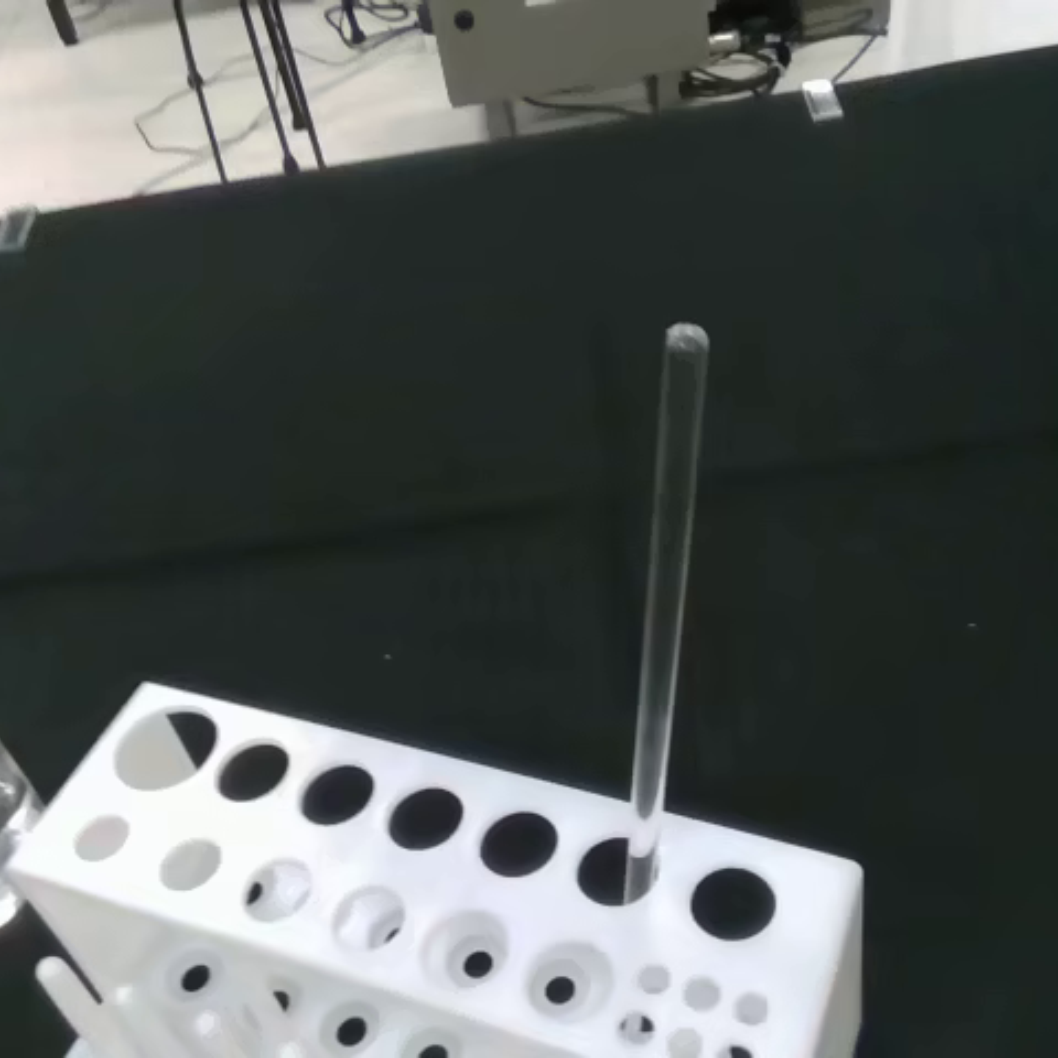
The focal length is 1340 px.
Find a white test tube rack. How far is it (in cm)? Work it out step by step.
Pixel: (514, 926)
Opposite edges: (12, 870), (860, 870)
Size in the image = 860 − 12 = 848 px
True size ≈ 23.4 cm
Depth = focal length × true size ÷ size in the image = 1340 × 23.4 ÷ 848 = 37.0 cm
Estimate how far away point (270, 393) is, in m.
0.677
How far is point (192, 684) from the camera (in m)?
0.543
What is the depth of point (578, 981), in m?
0.343
